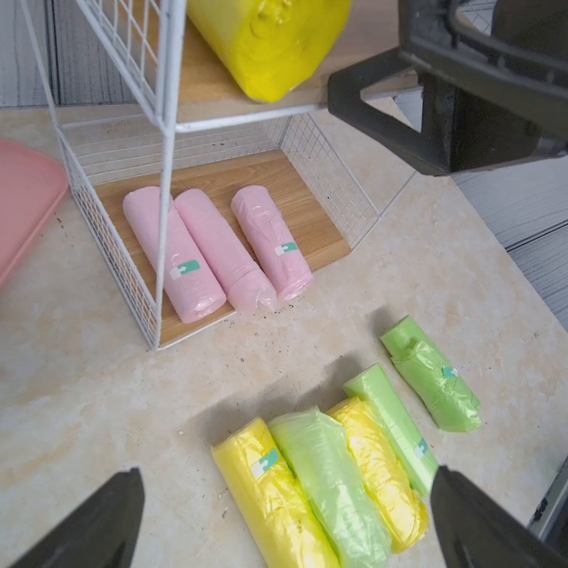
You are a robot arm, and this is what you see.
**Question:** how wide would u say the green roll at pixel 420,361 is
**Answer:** 51 mm

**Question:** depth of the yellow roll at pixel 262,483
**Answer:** 258 mm

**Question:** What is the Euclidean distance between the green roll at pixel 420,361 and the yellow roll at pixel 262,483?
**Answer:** 227 mm

